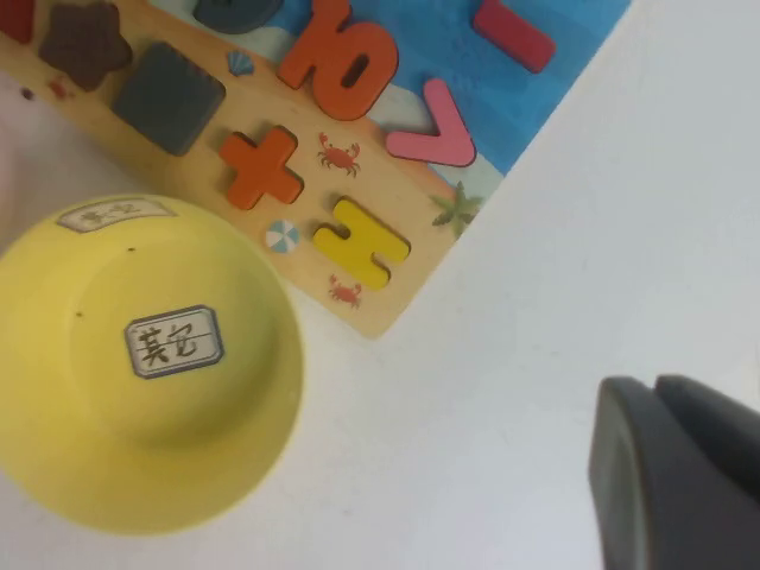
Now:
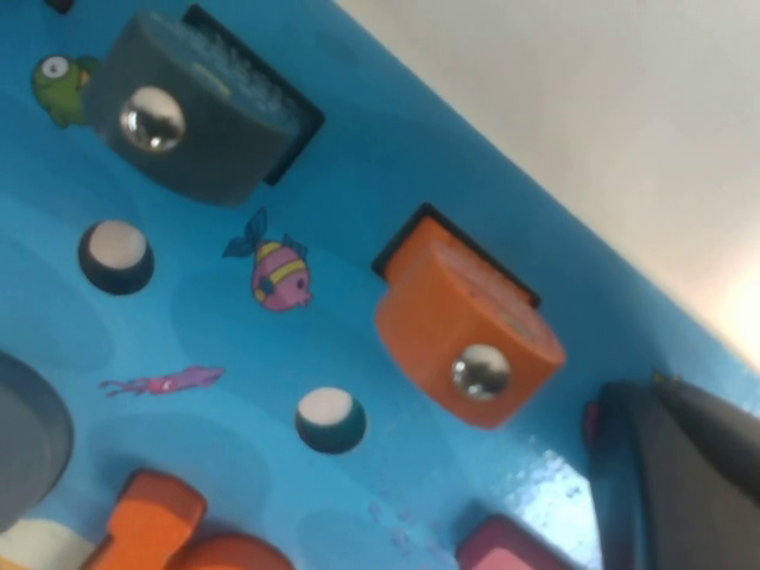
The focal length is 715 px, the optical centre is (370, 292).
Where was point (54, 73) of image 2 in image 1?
out of view
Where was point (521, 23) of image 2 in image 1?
out of view
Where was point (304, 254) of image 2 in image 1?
out of view
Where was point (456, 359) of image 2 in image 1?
out of view
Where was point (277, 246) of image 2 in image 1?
out of view
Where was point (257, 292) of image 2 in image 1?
out of view
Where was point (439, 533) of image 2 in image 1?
[462, 13]
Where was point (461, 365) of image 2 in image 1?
out of view
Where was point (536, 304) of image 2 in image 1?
out of view
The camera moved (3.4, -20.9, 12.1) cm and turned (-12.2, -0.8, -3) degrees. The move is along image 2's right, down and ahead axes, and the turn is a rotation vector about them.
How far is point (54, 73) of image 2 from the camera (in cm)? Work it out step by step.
Same point in image 1: out of view, so can't triangulate
Estimated depth: about 11.5 cm
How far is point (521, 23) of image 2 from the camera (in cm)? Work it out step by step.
Same point in image 1: out of view, so can't triangulate
Estimated depth: about 11.3 cm
